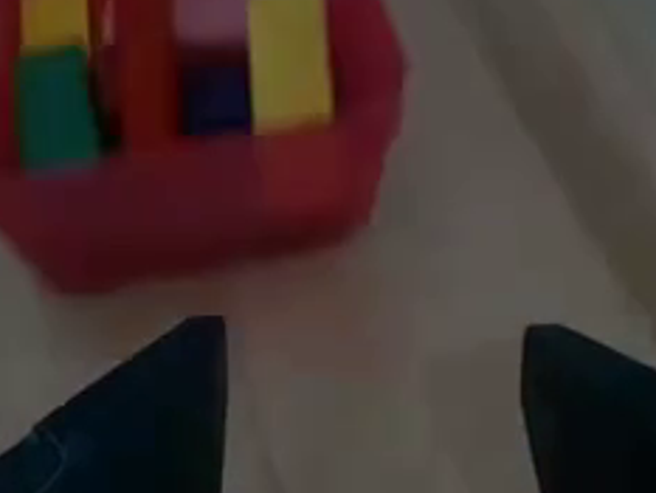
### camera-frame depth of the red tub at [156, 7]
Somewhere near 0.276 metres.

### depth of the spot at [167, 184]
Somewhere near 0.236 metres.

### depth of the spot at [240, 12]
Somewhere near 0.301 metres.

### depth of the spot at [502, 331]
Somewhere near 0.271 metres.

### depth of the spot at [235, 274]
Somewhere near 0.284 metres.

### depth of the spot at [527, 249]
Somewhere near 0.286 metres.

